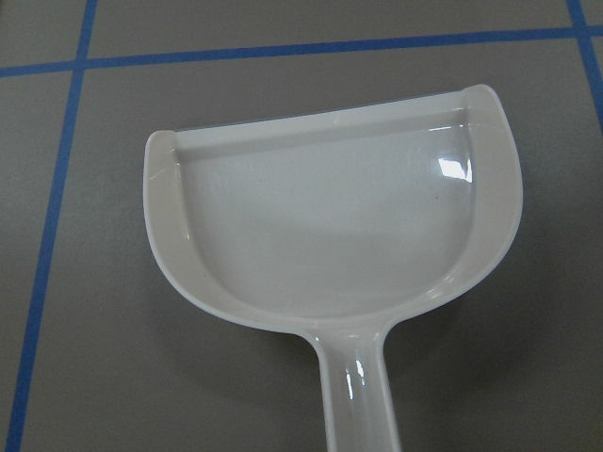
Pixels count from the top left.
The point at column 346, row 236 is at a depth of 28 centimeters.
The range from the camera to the point at column 565, row 88 is 31 centimeters.
In the real scene, the point at column 133, row 411 and the point at column 16, row 374 are separated by 9 centimeters, point to point.
The point at column 282, row 261 and the point at column 373, row 31 are 20 centimeters apart.
From the lens, the point at column 16, row 374 is about 28 centimeters away.
